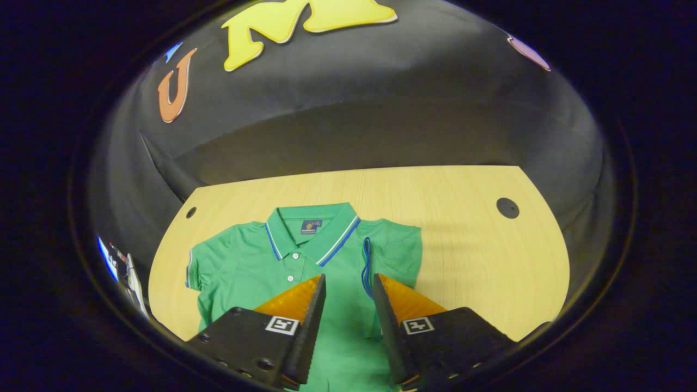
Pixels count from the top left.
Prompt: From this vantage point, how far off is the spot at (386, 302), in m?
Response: roughly 0.092 m

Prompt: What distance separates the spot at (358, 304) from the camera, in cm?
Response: roughly 18.4 cm

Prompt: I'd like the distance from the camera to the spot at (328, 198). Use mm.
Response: roughly 342 mm

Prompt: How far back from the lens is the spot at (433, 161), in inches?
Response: roughly 13.4 in

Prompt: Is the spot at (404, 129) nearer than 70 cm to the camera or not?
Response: yes

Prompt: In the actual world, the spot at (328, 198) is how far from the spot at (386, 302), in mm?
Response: roughly 270 mm

